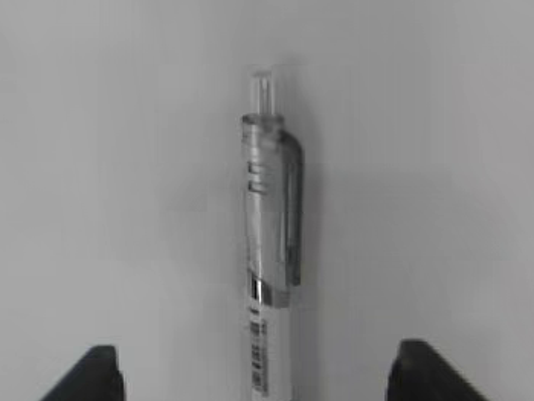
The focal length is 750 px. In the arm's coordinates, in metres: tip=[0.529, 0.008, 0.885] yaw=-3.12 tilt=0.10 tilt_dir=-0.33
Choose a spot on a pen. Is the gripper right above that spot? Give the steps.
Pen: at (272, 151)
Going straight down, the gripper lands at: (274, 189)
Error right in the picture ≈ -0.001 m
Error up in the picture ≈ 0.010 m
Picture right, in the arm's axes = (cos(yaw), sin(yaw)) = (cos(-3.12), sin(-3.12)) = (-1.000, -0.022)
Picture up, in the arm's axes = (-sin(yaw), cos(yaw)) = (0.022, -1.000)
Move = error right × picture right + error up × picture up = -0.001 × (-1.000, -0.022) + 0.010 × (0.022, -1.000) = (0.001, -0.010) m
New position = tip + move = (0.529, 0.008) + (0.001, -0.010) = (0.530, -0.002) m
Length of the move = √(0.001² + (-0.010)²) = 0.010 m
Lined up (within 0.02 m)? 0.010 < 0.02, so yes
